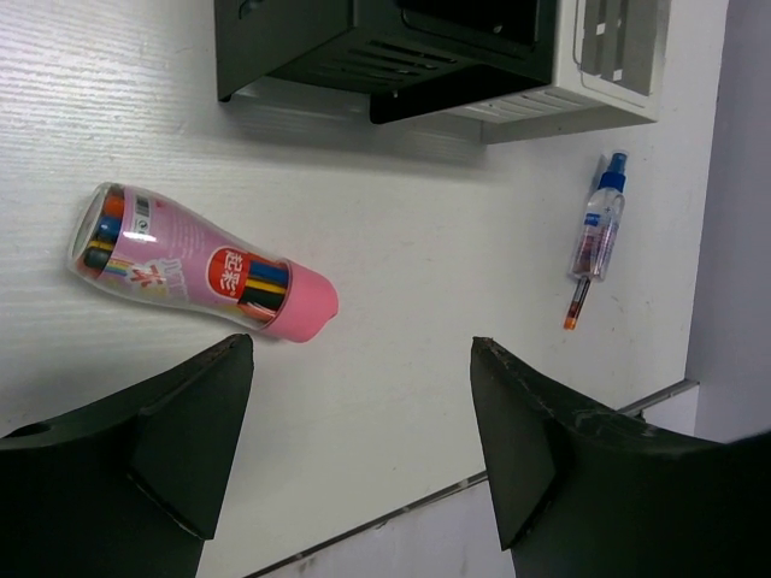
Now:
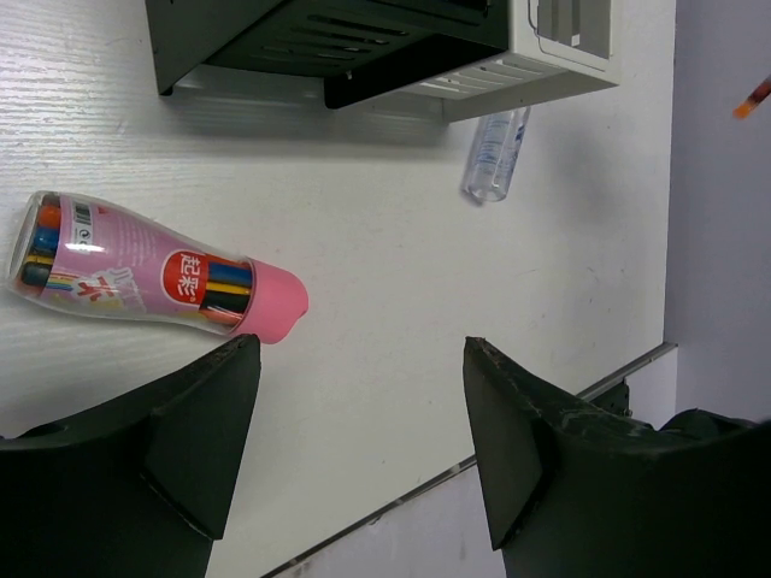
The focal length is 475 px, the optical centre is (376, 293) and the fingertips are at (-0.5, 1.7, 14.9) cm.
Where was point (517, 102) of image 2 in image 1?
[555, 130]
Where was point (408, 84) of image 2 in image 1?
[452, 107]
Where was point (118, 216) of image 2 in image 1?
[173, 210]
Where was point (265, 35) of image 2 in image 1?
[325, 55]
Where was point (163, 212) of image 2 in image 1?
[211, 209]
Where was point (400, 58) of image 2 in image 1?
[446, 82]
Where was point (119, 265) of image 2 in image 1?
[171, 256]
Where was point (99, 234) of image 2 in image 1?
[155, 226]
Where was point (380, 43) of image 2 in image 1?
[428, 68]
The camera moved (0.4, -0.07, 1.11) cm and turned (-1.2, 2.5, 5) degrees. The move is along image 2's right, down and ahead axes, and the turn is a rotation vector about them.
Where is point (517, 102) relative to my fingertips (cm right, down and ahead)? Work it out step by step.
In image 1: (555, 130)
Lens distortion: small
With the camera's turn undone = (555, 130) rotated by (1.2, -2.5, -5) degrees = (518, 107)
Shift in y = 107 - 102 = 5 px, too small to triangulate
Estimated depth ≈ 30.9 cm
Right of the camera = (x - centre x) · depth / focal length = (517 - 376) · 30.9 / 475 = 9.2 cm
Down from the camera = (y - centre y) · depth / focal length = (102 - 293) · 30.9 / 475 = -12.4 cm
Offset = (right, down, depth) - fingertips = (9.2, -12.4, 30.9) - (-0.5, 1.7, 14.9) = (9.7, -14.1, 16.0) cm
Between the fingers? no
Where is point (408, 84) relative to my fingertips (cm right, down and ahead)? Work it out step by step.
In image 1: (452, 107)
Lens distortion: small
With the camera's turn undone = (452, 107) rotated by (1.2, -2.5, -5) degrees = (415, 91)
Shift in x = 415 - 408 = 7 px, too small to triangulate
Estimated depth ≈ 24.5 cm
Right of the camera = (x - centre x) · depth / focal length = (408 - 376) · 24.5 / 475 = 1.7 cm
Down from the camera = (y - centre y) · depth / focal length = (84 - 293) · 24.5 / 475 = -10.8 cm
Offset = (right, down, depth) - fingertips = (1.7, -10.8, 24.5) - (-0.5, 1.7, 14.9) = (2.2, -12.5, 9.6) cm
Between the fingers? no
